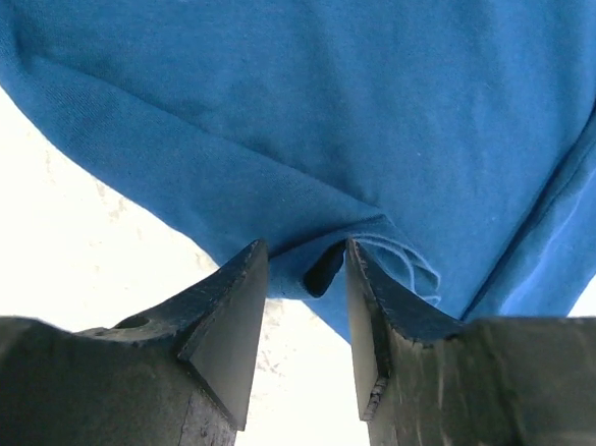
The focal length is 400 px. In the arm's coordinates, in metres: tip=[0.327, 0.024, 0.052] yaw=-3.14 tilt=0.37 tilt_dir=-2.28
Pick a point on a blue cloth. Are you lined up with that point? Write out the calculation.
Blue cloth: pixel (431, 110)
Where the gripper would land: (290, 203)
Offset right in the image ≈ 0.064 m
Offset up in the image ≈ 0.034 m
Image right, in the arm's axes = (cos(yaw), sin(yaw)) = (cos(-3.14), sin(-3.14)) = (-1.000, -0.002)
Image up, in the arm's axes = (-sin(yaw), cos(yaw)) = (0.002, -1.000)
Move = offset right × image right + offset up × image up = 0.064 × (-1.000, -0.002) + 0.034 × (0.002, -1.000) = (-0.064, -0.034) m
Goal = tip + move = (0.327, 0.024) + (-0.064, -0.034) = (0.263, -0.010) m
Distance to move = √((-0.064)² + (-0.034)²) = 0.072 m
Lined up (within 0.02 m)? 0.072 ≥ 0.02, so no
